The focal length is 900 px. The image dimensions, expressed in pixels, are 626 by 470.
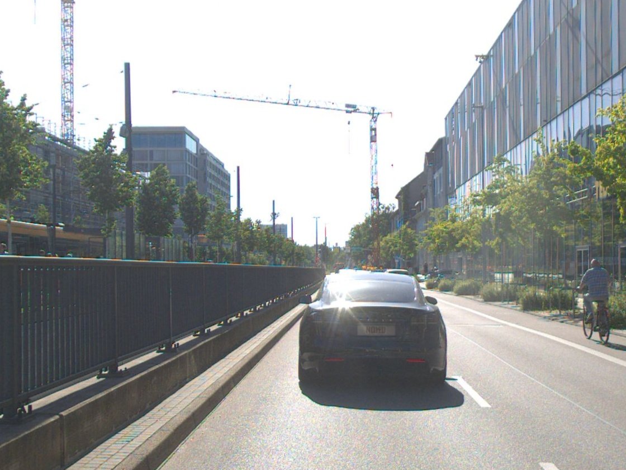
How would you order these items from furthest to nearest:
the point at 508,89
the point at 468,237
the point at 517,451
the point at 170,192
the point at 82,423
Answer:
the point at 508,89 → the point at 468,237 → the point at 170,192 → the point at 517,451 → the point at 82,423

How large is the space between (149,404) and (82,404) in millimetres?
2109

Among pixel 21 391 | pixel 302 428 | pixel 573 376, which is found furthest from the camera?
pixel 573 376

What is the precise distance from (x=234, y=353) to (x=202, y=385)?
12.4 feet

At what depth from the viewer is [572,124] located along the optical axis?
1740 inches

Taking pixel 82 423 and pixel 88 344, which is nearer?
pixel 82 423

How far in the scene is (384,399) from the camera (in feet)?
33.5

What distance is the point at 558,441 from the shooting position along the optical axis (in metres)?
7.77

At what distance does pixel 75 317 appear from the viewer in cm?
709

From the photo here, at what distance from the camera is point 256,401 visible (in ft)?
33.2

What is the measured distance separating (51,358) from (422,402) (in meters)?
4.90

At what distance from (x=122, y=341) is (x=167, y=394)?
1.18m

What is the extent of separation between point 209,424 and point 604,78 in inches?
1347

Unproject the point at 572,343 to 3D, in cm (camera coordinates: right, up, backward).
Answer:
(534, -213, -1822)

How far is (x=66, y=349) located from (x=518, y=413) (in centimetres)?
475

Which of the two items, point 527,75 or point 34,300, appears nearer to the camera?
point 34,300

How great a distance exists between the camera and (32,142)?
2545 centimetres

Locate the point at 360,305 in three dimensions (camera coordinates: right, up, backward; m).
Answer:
(0.58, -0.83, -11.04)

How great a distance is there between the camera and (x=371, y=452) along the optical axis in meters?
7.12

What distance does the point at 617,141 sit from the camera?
24.7m

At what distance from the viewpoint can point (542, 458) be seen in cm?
698

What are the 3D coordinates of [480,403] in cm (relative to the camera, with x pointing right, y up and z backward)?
(189, -181, -1005)
